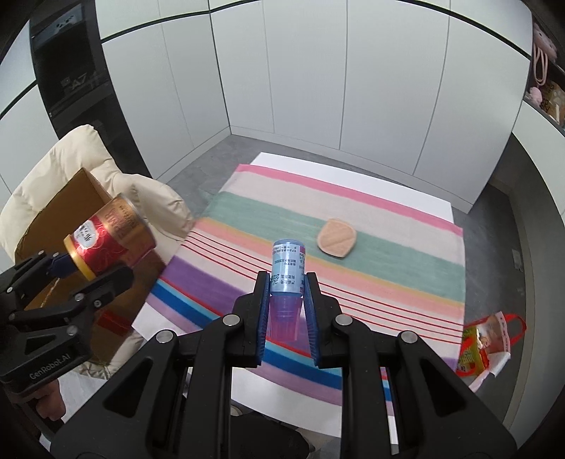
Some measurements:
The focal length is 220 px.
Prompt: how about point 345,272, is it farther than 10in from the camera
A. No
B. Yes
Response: B

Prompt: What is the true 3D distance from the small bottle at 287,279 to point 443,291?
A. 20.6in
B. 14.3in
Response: B

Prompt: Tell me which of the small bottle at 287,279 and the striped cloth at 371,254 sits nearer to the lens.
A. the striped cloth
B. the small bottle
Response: B

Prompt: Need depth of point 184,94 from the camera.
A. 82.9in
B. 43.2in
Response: B

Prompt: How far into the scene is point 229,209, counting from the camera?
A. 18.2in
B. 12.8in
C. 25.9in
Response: A

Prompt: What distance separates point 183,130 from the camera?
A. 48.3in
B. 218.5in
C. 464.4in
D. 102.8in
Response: A

